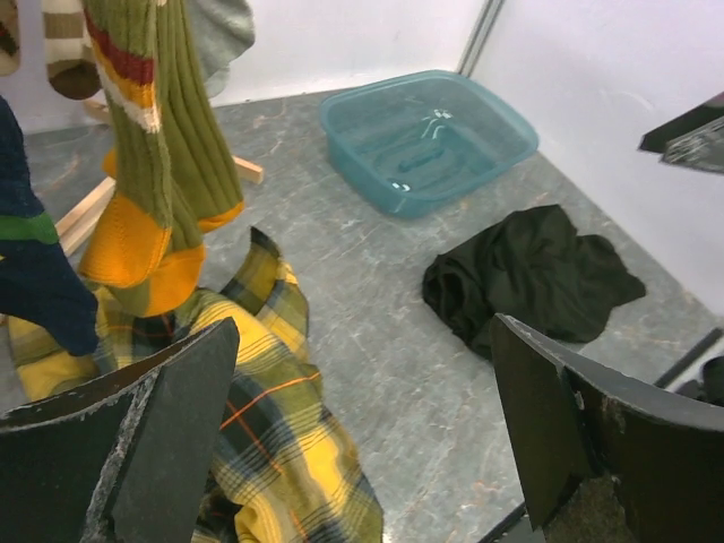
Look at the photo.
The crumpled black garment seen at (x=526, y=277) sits 0.585 m from the camera.
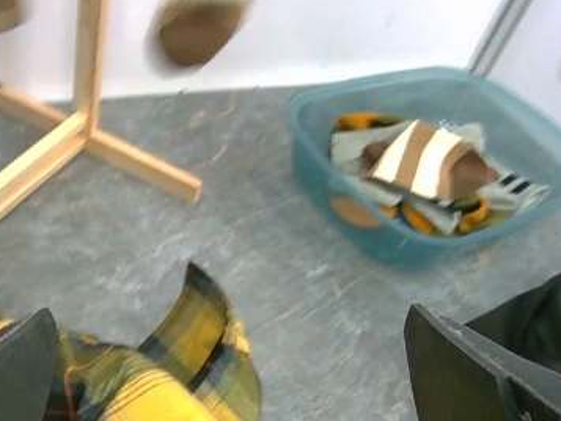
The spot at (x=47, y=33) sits 0.649 m from the camera.
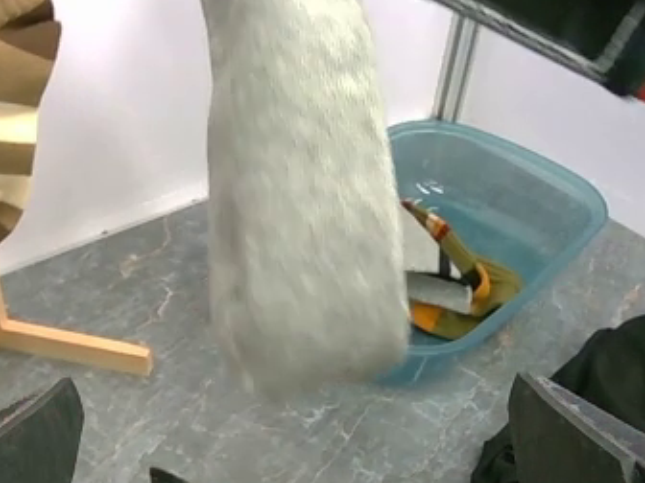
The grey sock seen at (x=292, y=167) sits 0.162 m from the camera.
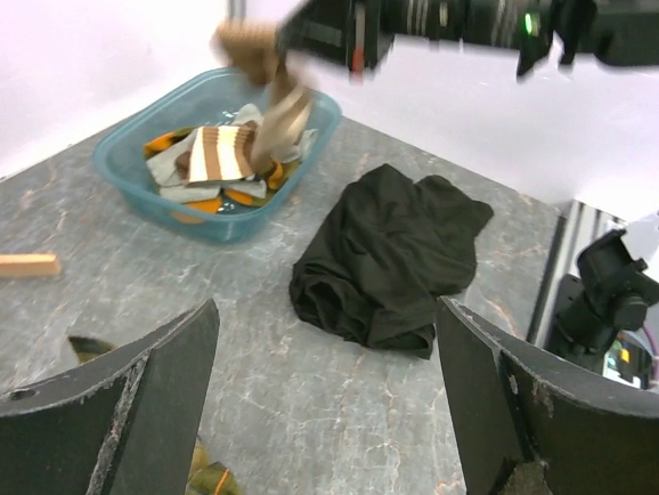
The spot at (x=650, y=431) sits 0.048 m from the camera.
